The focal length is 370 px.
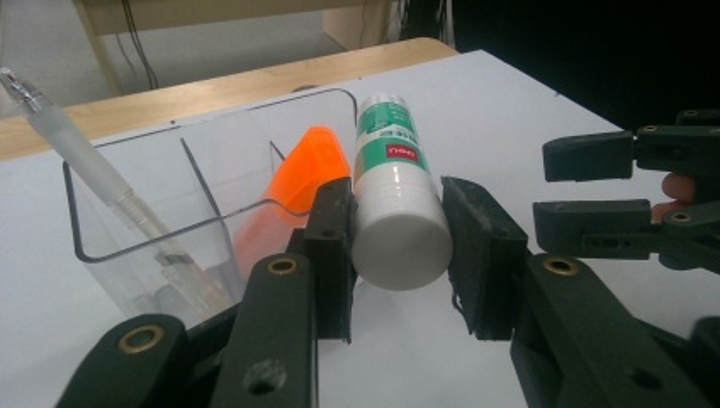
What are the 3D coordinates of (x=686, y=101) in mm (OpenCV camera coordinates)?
(693, -219, 777)

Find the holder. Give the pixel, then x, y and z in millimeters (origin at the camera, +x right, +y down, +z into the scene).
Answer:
[213,170], at (-75, -17, 187)

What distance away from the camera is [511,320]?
0.256ft

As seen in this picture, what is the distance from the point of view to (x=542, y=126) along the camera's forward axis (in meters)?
0.379

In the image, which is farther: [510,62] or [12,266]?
[510,62]

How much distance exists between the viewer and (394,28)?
69.99 inches

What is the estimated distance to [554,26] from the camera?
1.000m

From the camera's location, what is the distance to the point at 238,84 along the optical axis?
1.405 ft

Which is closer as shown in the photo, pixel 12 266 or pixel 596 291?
pixel 596 291

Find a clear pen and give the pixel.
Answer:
(84, 162)

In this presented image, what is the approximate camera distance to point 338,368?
19.5 cm

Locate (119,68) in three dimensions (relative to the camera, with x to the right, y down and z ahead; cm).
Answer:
(-103.2, -58.1, 156.8)

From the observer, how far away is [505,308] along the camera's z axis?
7.7 centimetres

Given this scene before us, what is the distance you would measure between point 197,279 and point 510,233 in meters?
0.118

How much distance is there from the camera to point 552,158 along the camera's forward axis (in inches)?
7.99

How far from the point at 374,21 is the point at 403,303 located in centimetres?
169.8

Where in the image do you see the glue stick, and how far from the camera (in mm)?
[396,187], 94 mm

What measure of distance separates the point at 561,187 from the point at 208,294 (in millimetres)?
289

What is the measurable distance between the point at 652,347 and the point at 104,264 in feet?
0.444
